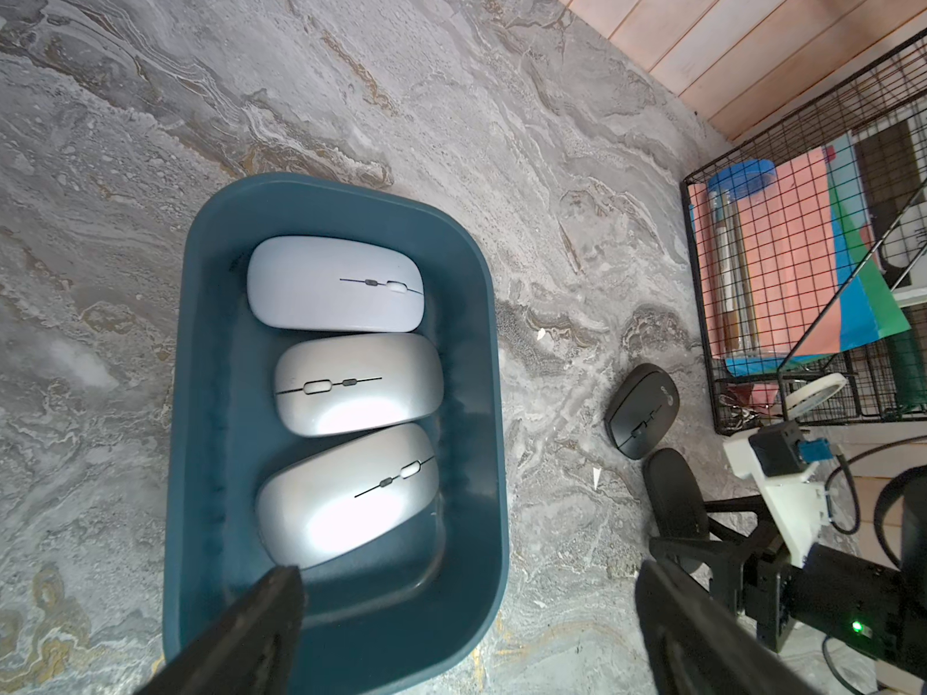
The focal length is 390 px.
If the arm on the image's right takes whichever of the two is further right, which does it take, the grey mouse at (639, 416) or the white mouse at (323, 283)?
the grey mouse
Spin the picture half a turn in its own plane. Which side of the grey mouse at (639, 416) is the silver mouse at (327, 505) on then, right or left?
right
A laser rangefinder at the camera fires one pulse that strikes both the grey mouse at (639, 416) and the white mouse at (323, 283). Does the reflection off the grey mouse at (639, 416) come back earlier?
no
